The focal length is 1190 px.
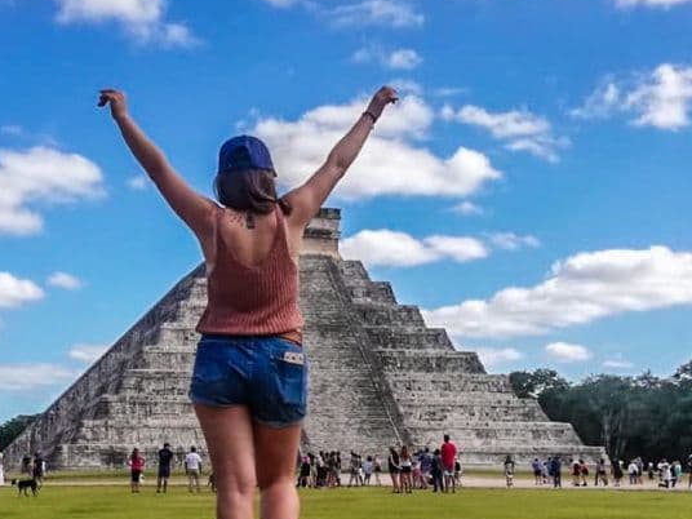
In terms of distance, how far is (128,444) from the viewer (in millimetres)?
41478

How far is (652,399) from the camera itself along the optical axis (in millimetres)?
71721

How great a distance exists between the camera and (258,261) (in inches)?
177

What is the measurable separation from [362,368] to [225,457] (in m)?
46.4

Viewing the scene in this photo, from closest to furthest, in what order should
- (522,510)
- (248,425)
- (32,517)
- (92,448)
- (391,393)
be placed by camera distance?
(248,425) → (32,517) → (522,510) → (92,448) → (391,393)

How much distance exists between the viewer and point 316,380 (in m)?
49.5

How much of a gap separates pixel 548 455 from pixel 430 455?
16250 millimetres

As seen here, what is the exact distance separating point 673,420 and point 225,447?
195ft

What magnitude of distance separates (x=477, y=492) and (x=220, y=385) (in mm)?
20822

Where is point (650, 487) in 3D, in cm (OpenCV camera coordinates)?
(807, 611, 3265)

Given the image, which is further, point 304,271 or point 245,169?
point 304,271

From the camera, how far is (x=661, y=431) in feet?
210

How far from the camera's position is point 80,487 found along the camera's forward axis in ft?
88.7

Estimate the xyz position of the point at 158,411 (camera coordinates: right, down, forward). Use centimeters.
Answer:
(-688, 557, 4309)

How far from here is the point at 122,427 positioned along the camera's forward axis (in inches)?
1651

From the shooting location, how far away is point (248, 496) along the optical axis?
4.29m

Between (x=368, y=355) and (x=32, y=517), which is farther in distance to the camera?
(x=368, y=355)

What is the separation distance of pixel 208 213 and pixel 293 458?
0.99 m

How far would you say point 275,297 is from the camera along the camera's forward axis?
449 cm

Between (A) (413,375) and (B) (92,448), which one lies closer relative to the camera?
(B) (92,448)

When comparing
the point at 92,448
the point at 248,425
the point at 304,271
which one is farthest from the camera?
the point at 304,271

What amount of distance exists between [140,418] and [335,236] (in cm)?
2107

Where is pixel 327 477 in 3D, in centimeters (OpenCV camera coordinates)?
(-46, 532, 2901)
